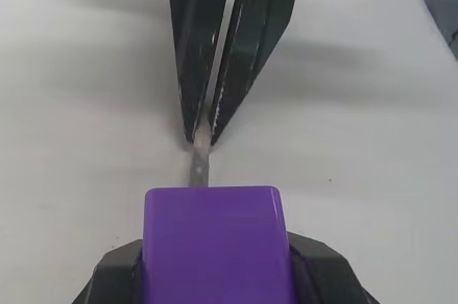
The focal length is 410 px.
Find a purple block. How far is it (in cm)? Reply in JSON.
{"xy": [217, 257], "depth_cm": 7.9}
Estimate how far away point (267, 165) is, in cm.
12.1
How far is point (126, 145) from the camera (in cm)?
12.2
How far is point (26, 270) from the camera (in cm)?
10.1
